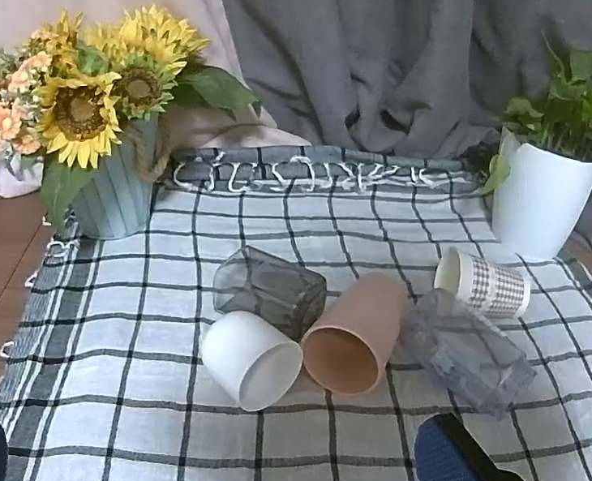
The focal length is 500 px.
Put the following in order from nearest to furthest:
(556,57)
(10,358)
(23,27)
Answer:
(10,358), (23,27), (556,57)

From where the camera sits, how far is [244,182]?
2.306 ft

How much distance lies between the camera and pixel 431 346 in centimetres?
41.1

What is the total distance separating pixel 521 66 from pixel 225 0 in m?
0.429

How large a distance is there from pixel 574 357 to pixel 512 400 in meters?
0.111

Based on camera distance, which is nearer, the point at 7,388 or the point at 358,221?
the point at 7,388

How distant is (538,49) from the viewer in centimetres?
59.7

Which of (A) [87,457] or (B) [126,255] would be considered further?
(B) [126,255]

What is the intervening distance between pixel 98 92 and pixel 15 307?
9.99 inches

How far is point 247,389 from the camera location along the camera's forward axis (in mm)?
376

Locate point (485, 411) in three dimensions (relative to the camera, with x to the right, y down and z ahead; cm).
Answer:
(16.8, 14.1, 39.0)

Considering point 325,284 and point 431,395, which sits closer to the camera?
point 431,395

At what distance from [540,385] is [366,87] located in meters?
0.441

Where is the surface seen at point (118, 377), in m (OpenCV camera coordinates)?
(-0.155, 0.121, 0.409)

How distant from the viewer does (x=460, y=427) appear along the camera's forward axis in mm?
99

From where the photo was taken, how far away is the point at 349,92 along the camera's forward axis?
66.5cm

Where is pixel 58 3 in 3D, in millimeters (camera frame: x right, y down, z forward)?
(-285, -308, 528)

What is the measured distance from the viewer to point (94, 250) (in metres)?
0.565

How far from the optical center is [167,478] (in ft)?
1.093

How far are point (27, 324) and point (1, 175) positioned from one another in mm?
343

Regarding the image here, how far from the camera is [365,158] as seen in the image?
0.724m

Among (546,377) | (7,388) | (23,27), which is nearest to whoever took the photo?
(7,388)

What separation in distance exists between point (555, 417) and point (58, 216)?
1.720 ft
